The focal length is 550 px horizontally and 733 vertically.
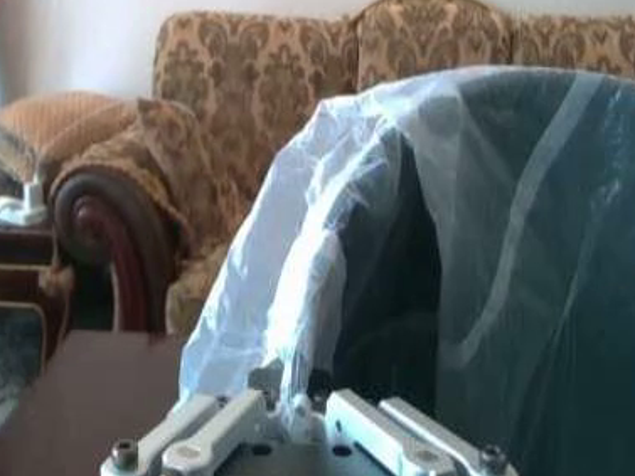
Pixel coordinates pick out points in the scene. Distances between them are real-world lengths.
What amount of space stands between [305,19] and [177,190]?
768 millimetres

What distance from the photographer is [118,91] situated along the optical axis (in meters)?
2.263

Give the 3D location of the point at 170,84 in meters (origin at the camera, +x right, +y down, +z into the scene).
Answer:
(-0.538, -0.422, 1.938)

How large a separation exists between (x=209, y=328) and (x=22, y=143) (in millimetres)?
1822

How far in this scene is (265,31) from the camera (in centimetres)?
196.1

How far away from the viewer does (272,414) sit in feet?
0.579

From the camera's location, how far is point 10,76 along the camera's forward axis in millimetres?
2243

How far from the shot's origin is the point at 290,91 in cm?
195.9

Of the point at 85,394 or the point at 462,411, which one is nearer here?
the point at 462,411

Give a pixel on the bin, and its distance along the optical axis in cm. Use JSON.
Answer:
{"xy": [607, 298], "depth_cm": 25.8}

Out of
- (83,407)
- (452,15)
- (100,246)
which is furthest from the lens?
(452,15)

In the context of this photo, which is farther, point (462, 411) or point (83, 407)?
point (83, 407)

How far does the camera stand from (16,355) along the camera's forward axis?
1902mm

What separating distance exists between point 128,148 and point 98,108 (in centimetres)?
50.2

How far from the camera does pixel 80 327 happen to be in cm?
160.3

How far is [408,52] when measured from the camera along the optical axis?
77.19 inches

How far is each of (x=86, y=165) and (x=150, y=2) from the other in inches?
38.23

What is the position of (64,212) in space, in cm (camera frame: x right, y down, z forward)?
(-68.8, -5.2, 142.2)
